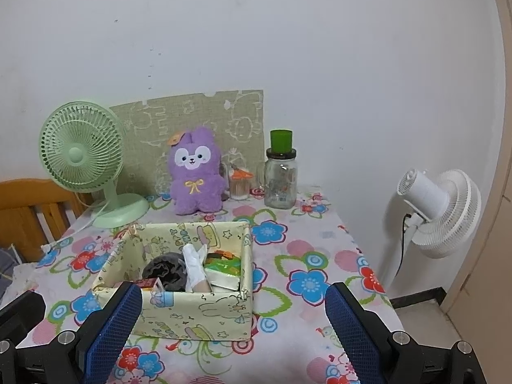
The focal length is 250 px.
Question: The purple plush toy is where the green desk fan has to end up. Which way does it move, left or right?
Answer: right

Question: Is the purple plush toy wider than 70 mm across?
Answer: yes

